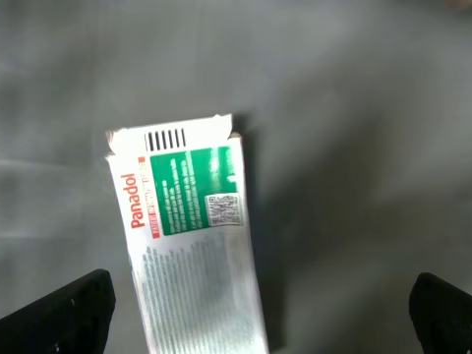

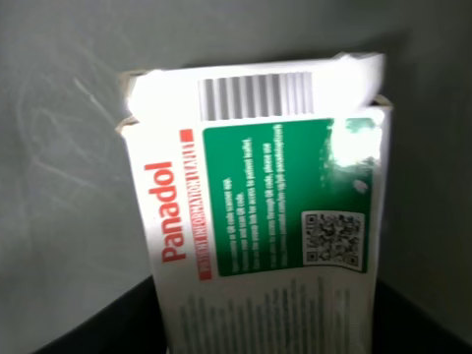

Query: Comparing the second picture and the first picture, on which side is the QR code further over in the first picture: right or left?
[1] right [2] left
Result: [2] left
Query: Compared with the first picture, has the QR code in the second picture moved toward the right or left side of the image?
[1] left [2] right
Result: [2] right
